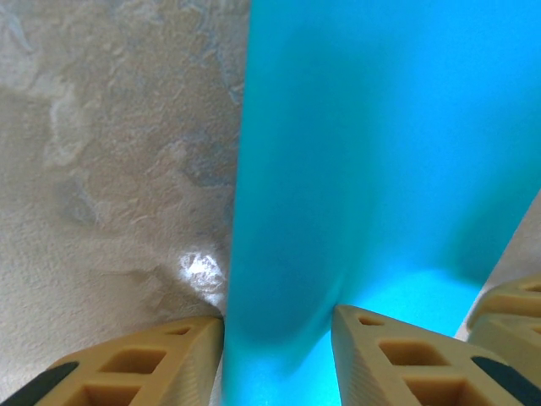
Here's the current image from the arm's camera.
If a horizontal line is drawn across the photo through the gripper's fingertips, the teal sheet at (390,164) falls above it.
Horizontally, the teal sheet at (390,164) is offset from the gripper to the right.
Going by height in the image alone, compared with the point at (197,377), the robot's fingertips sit higher.
